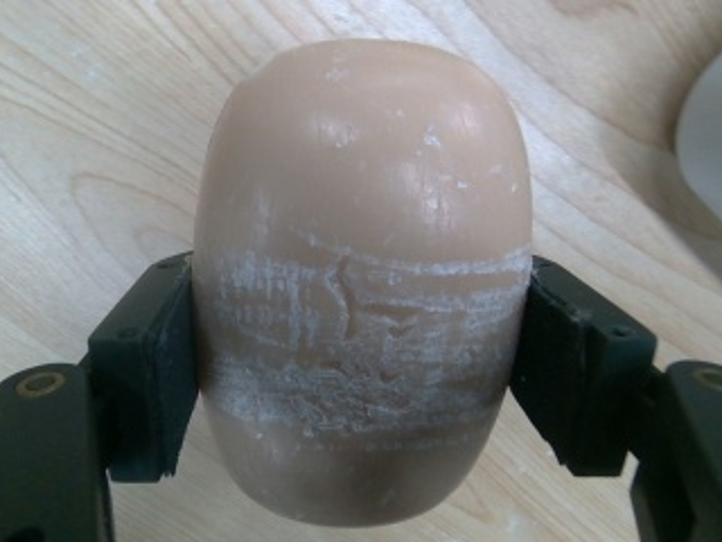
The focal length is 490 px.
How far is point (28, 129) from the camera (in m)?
0.125
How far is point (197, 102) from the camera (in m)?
0.126
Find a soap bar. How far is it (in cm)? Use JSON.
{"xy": [362, 281], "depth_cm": 6.9}
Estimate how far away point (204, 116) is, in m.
0.127
